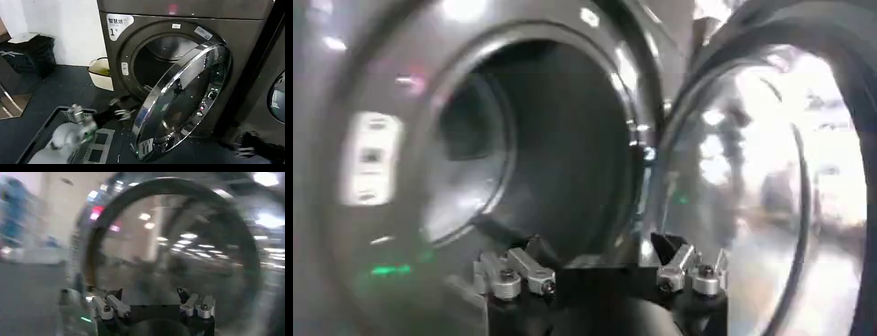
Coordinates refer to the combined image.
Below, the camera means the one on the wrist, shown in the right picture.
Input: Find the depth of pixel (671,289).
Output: 127 millimetres
